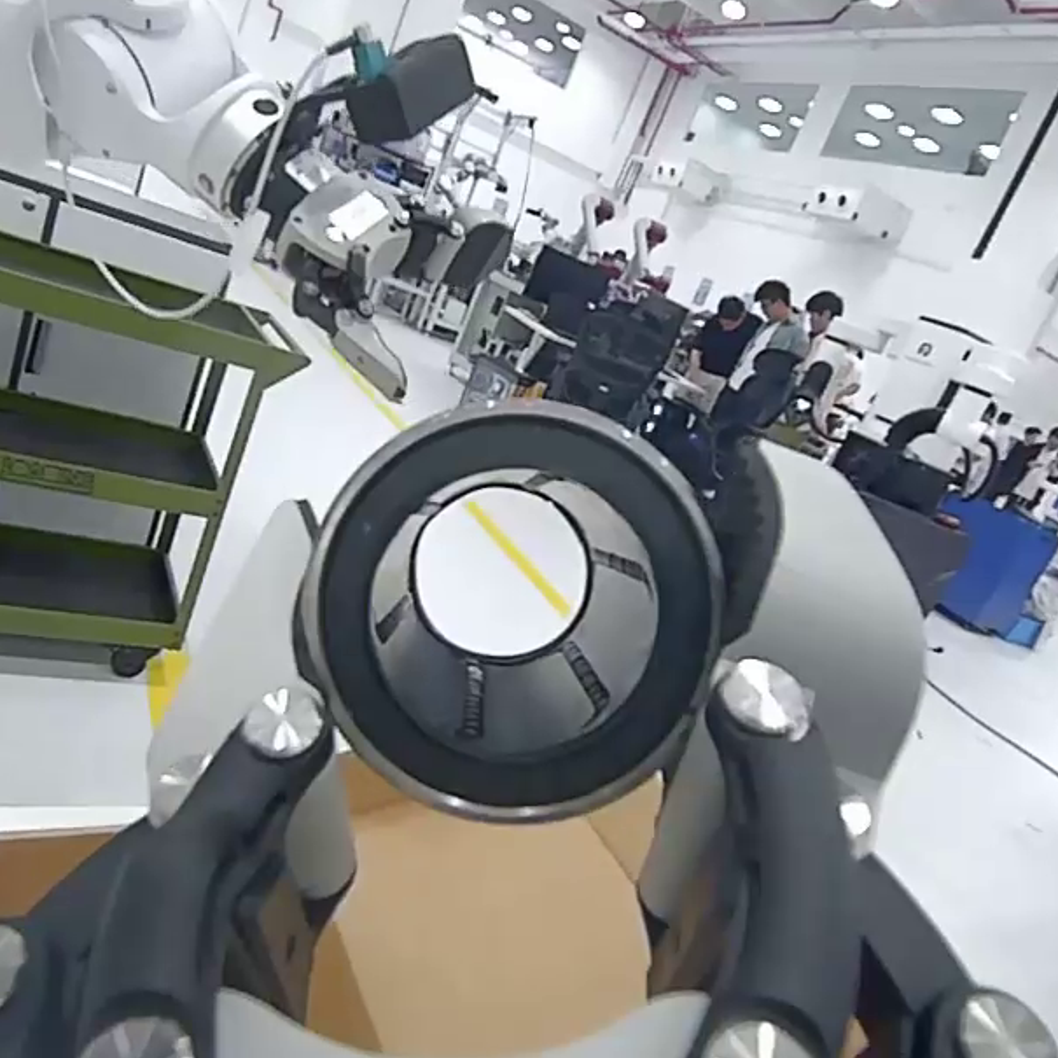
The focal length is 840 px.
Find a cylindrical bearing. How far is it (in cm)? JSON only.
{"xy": [563, 726], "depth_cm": 10.6}
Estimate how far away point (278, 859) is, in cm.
8.5
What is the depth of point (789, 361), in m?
3.612
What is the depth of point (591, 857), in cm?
58.9
